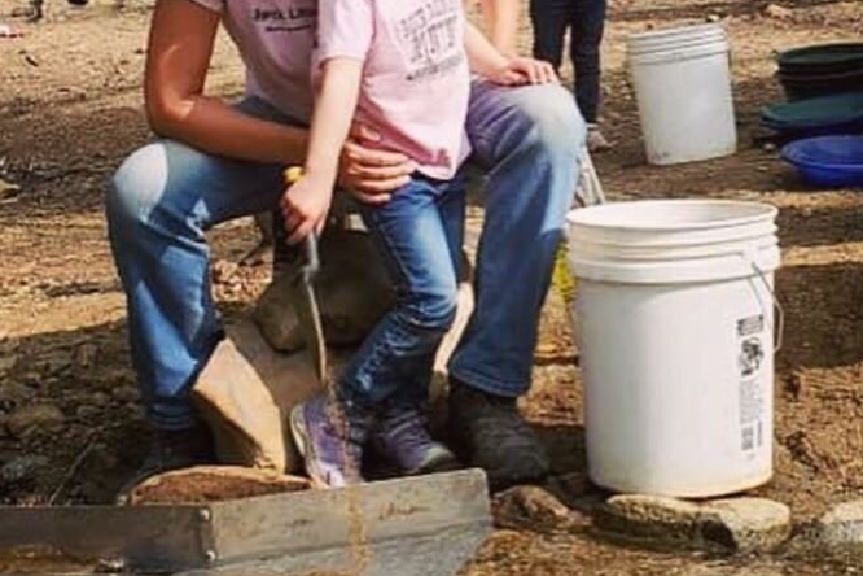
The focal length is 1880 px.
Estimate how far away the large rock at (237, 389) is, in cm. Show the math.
Endpoints: (235, 322), (259, 469)
True span ~ 25.6 cm
Span in pixels = sqrt((259 - 235)**2 + (469 - 322)**2) = 149 px
Depth = focal length * true span / span in pixels = 1880 * 25.6 / 149 = 323.0 cm
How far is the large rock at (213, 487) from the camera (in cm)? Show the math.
Endpoints: (117, 500), (304, 477)
True span ~ 31.6 cm
Span in pixels = sqrt((304 - 117)**2 + (500 - 477)**2) = 188 px
Depth = focal length * true span / span in pixels = 1880 * 31.6 / 188 = 316.0 cm
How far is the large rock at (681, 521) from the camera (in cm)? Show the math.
Endpoints: (594, 523), (792, 524)
True span ~ 32.4 cm
Span in pixels = sqrt((792 - 594)**2 + (524 - 523)**2) = 198 px
Depth = focal length * true span / span in pixels = 1880 * 32.4 / 198 = 307.6 cm
